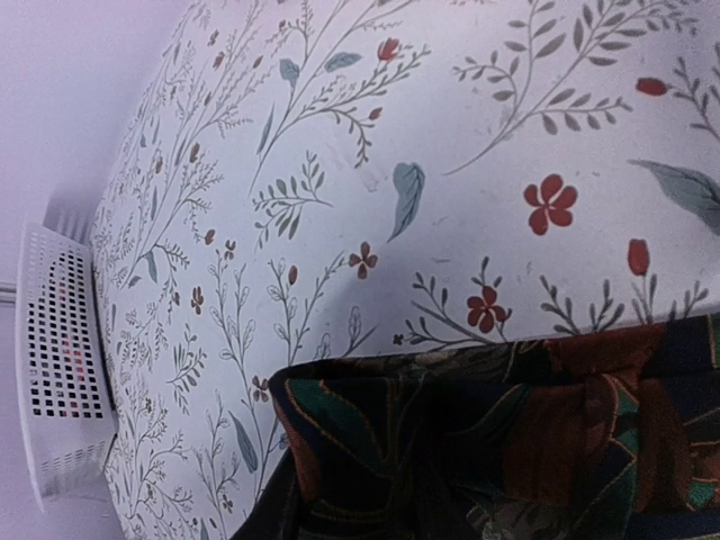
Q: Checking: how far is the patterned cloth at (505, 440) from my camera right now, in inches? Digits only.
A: 3.4
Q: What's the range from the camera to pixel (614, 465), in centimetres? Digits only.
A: 6.5
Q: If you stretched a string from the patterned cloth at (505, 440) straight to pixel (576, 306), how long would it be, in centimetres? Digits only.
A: 4.0
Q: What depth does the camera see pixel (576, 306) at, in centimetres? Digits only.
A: 9.1
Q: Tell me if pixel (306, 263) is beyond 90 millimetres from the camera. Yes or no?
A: yes
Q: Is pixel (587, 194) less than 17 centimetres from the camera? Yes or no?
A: yes
